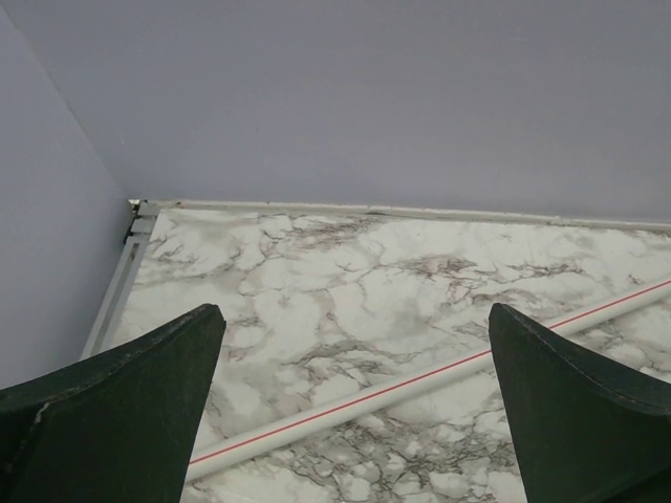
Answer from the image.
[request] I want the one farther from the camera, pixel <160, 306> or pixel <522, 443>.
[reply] pixel <160, 306>
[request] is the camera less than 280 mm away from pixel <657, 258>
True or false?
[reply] false
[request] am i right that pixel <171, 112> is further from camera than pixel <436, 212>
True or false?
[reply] false
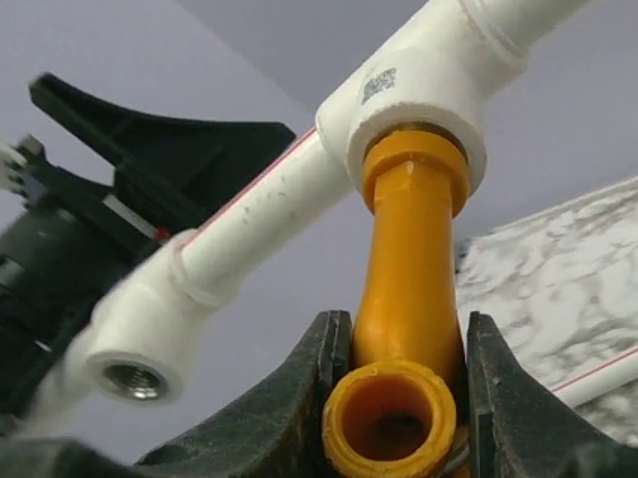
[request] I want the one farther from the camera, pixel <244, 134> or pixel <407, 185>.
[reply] pixel <244, 134>
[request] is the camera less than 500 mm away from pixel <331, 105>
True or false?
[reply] true
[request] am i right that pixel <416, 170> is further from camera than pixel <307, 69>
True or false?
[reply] false
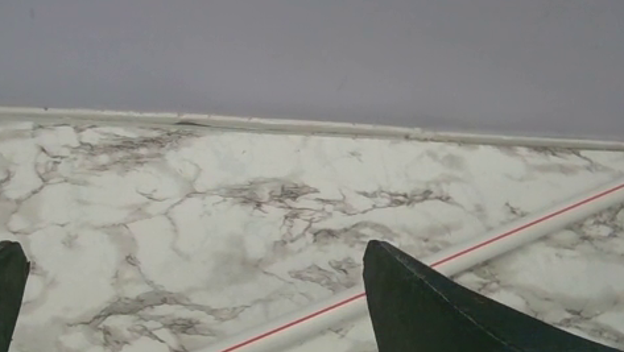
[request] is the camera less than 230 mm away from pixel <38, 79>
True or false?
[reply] false
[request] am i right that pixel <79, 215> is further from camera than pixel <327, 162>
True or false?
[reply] false
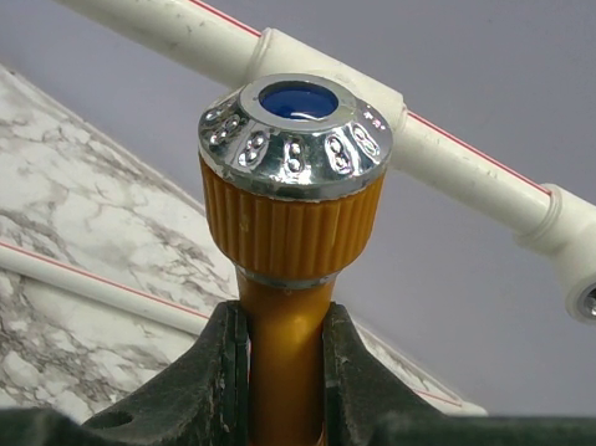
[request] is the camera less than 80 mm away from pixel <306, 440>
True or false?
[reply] false
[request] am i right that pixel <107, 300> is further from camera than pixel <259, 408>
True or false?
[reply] true
